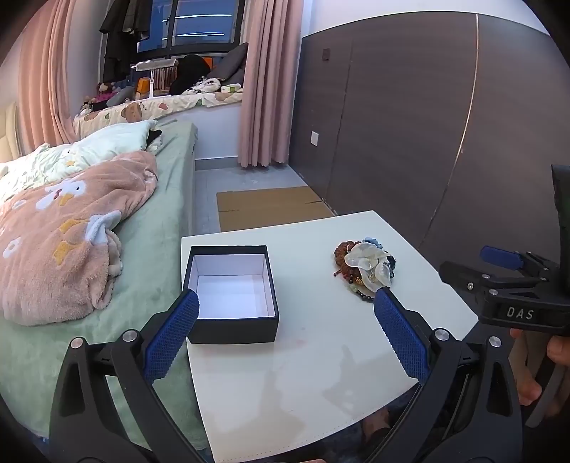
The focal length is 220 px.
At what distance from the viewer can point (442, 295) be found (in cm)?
30.9

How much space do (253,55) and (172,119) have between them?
77.4 cm

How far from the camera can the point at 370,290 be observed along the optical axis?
0.314m

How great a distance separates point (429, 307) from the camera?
0.292 metres

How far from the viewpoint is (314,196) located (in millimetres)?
1507

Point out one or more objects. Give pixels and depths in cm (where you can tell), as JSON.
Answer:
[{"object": "dark wardrobe wall", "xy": [410, 135], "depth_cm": 71.8}, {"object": "pink blanket", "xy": [68, 232]}, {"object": "open black box", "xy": [232, 290], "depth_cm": 29.7}, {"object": "bed", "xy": [157, 221], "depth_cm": 41.6}, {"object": "white table", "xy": [314, 360], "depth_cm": 22.7}]

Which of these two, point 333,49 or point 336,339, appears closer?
point 336,339

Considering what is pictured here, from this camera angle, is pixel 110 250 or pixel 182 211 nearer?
pixel 110 250

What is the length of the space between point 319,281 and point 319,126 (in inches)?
50.99

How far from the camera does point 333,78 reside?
3.588 ft

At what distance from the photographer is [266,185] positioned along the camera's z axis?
1.589 metres

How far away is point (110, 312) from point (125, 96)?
231.8 centimetres

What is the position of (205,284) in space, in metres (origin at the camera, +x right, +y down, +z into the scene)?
(-0.116, 0.080, 0.299)

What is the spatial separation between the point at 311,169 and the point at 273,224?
60.1 cm

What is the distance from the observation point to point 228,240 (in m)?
0.387

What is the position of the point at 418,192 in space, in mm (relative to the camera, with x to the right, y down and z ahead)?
(524, -142, 738)

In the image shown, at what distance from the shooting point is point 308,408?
0.577ft

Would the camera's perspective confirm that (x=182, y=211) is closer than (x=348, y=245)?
No
